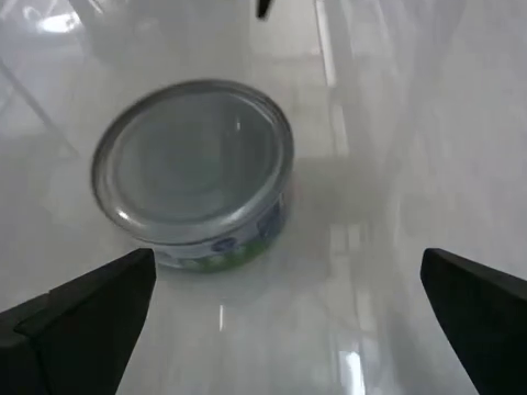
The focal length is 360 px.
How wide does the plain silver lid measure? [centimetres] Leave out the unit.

8.0

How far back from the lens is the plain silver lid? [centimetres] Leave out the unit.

14.4

